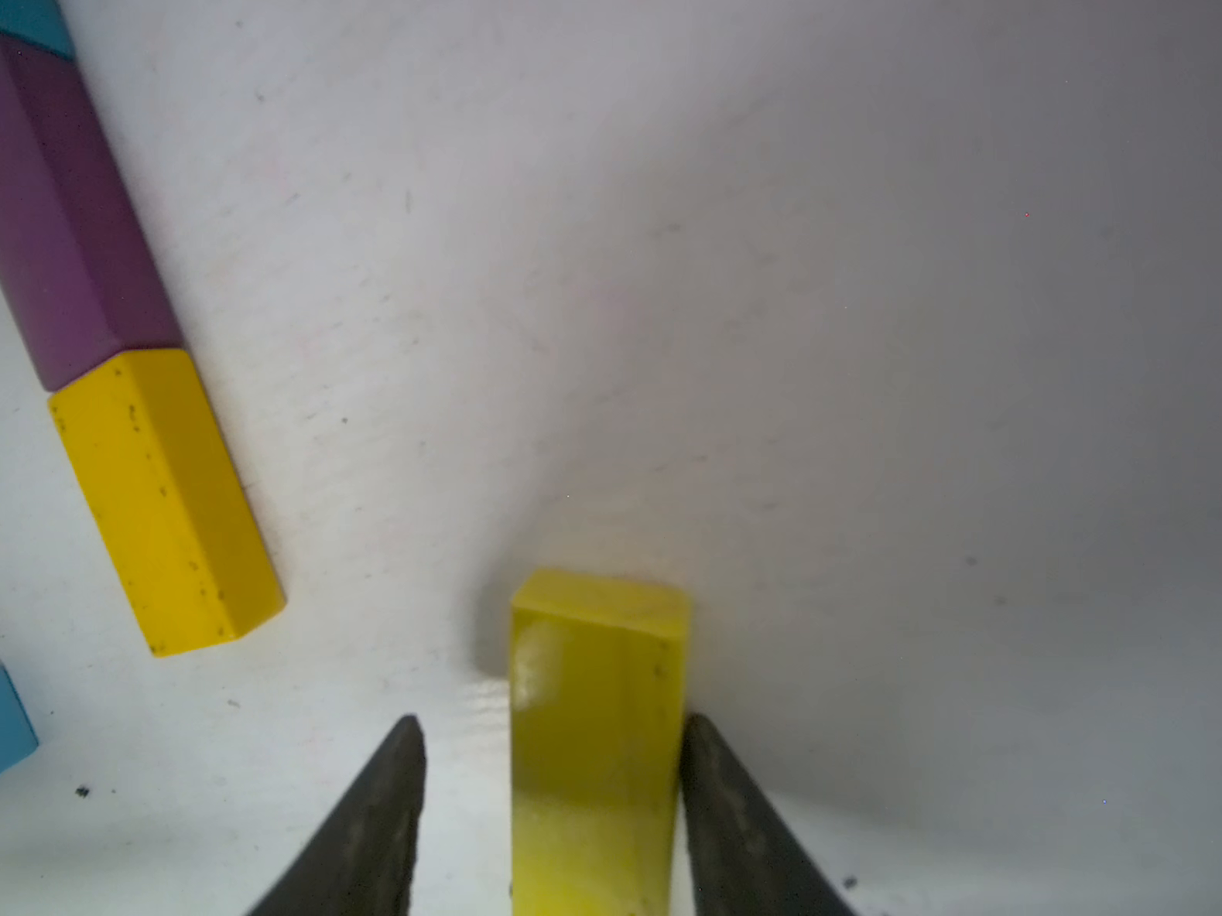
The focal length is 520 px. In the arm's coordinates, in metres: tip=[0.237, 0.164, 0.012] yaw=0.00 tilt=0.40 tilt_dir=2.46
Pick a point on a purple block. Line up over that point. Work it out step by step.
Purple block: pixel (14, 111)
Spot straight below the gripper: (544, 745)
Error right in the image: about -0.104 m
Error up in the image: about 0.105 m
Image right, in the arm's axes = (cos(yaw), sin(yaw)) = (cos(0.00), sin(0.00)) = (1.000, 0.000)
Image up, in the arm's axes = (-sin(yaw), cos(yaw)) = (0.000, 1.000)
Move = error right * image right + error up * image up = -0.104 * (1.000, 0.000) + 0.105 * (0.000, 1.000) = (-0.104, 0.105) m
New position = tip + move = (0.237, 0.164) + (-0.104, 0.105) = (0.133, 0.269) m
Distance to move = sqrt((-0.104)^2 + 0.105^2) = 0.148 m
Lined up already (within 0.02 m)? 0.148 >= 0.02, so no
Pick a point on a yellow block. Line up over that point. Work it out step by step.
Yellow block: pixel (138, 427)
Spot straight below the gripper: (544, 745)
Error right in the image: about -0.084 m
Error up in the image: about 0.050 m
Image right, in the arm's axes = (cos(yaw), sin(yaw)) = (cos(0.00), sin(0.00)) = (1.000, 0.000)
Image up, in the arm's axes = (-sin(yaw), cos(yaw)) = (0.000, 1.000)
Move = error right * image right + error up * image up = -0.084 * (1.000, 0.000) + 0.050 * (0.000, 1.000) = (-0.084, 0.050) m
New position = tip + move = (0.237, 0.164) + (-0.084, 0.050) = (0.153, 0.214) m
Distance to move = sqrt((-0.084)^2 + 0.050^2) = 0.098 m
Lined up already (within 0.02 m)? 0.098 >= 0.02, so no
